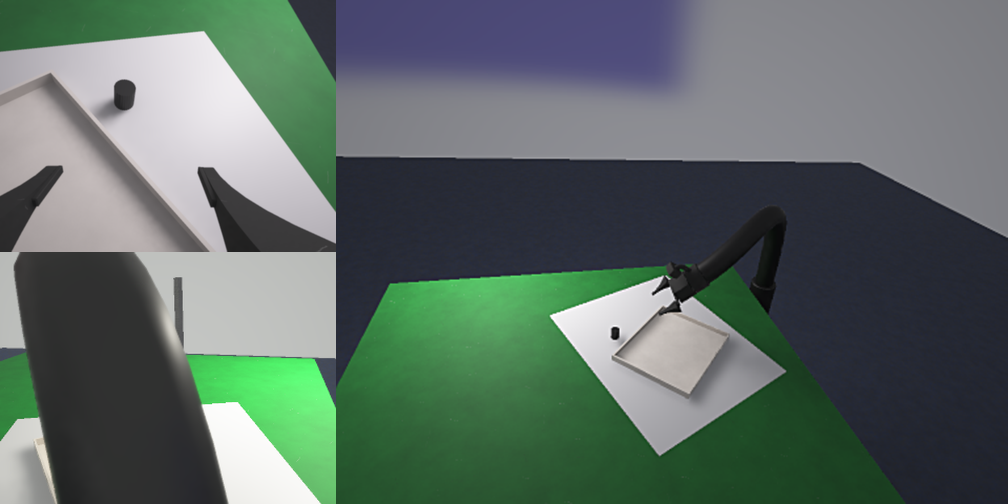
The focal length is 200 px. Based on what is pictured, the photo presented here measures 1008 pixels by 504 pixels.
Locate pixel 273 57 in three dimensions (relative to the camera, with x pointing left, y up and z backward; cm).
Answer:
(-18.5, 12.1, -36.4)

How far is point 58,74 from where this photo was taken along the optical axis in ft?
0.79

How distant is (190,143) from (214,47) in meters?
0.19

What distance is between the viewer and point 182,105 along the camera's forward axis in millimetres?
261

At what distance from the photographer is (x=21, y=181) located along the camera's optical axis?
0.17m

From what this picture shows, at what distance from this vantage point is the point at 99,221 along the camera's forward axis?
0.17 m

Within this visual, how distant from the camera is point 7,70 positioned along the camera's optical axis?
22.6 centimetres

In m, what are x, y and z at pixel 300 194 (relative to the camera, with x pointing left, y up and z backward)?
(-0.149, -0.078, -0.236)

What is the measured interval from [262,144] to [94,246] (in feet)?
0.72

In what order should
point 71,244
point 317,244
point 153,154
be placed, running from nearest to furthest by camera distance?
1. point 317,244
2. point 71,244
3. point 153,154

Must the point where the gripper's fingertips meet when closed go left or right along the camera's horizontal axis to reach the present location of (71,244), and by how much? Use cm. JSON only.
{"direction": "left", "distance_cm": 6.0}

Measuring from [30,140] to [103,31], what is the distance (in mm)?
200

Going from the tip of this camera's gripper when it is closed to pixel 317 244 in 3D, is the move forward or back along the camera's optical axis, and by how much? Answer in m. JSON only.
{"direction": "back", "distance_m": 0.048}

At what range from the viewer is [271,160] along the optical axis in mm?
250

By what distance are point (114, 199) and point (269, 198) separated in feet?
0.55

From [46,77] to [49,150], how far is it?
3.53 inches

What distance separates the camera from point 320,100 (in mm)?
331

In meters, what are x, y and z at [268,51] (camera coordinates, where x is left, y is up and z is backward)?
(-0.178, 0.134, -0.369)

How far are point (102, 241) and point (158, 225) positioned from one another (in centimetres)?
5.0

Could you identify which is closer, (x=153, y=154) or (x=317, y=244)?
(x=317, y=244)

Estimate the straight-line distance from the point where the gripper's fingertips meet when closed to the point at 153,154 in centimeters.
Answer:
11.2

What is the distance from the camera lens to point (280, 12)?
458 mm

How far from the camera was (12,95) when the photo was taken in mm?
201

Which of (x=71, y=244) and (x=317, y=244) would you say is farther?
(x=71, y=244)

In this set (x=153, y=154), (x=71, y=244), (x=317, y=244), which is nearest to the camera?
(x=317, y=244)
